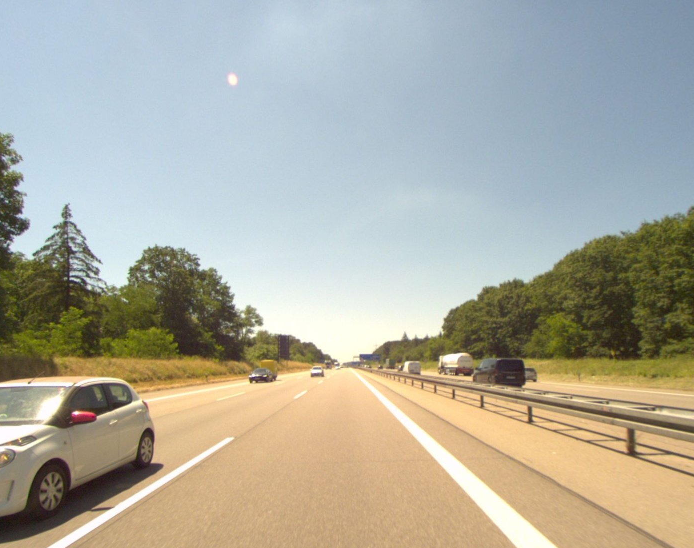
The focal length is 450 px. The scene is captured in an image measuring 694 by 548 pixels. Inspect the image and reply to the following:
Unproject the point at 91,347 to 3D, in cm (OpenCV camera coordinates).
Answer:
(-2027, 593, 3537)

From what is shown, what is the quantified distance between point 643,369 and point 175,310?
187 feet

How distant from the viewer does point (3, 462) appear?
425 centimetres

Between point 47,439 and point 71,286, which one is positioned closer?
point 47,439

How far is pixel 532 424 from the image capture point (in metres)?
10.7

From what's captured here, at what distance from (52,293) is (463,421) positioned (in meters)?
39.5

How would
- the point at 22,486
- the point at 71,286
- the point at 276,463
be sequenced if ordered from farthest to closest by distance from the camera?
the point at 71,286 > the point at 276,463 > the point at 22,486

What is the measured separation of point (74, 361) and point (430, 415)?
26530mm

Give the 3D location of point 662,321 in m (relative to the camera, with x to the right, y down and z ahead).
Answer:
(37.46, 6.02, 54.42)

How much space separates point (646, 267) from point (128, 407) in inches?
2540

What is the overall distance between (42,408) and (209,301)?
69.6 m

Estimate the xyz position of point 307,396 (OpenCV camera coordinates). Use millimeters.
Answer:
(-2093, 6331, 22613)

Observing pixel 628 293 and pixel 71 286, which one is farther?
pixel 628 293

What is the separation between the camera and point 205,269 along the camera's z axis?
2808 inches

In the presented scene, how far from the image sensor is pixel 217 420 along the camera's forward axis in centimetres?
1341

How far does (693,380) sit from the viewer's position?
3162 centimetres

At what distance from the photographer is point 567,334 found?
69.9 meters

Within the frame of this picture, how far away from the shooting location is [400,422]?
11.8 m

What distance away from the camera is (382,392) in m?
24.1

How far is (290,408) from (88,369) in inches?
748

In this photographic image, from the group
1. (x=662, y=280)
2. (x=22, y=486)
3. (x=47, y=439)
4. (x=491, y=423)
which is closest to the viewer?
(x=22, y=486)

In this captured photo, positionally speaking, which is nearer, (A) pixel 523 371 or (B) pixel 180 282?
(A) pixel 523 371

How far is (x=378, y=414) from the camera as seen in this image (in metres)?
13.8
